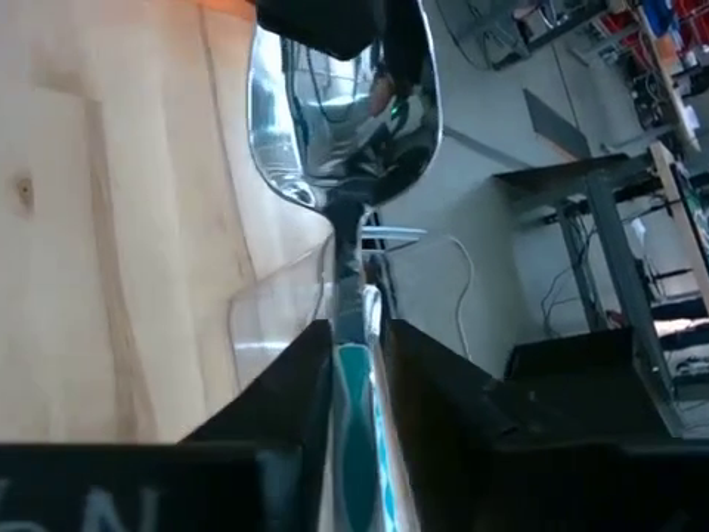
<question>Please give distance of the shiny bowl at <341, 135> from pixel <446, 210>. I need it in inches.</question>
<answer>Just about 93.9 inches.</answer>
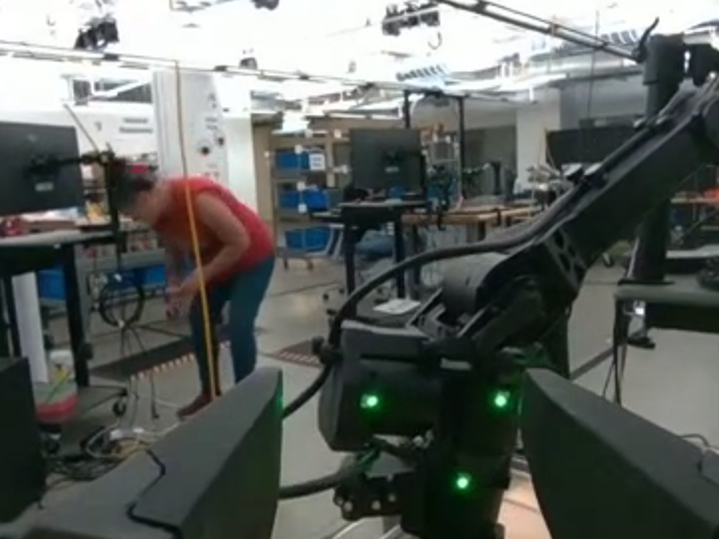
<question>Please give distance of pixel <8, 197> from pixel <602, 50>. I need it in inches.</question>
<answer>Just about 185.6 inches.</answer>
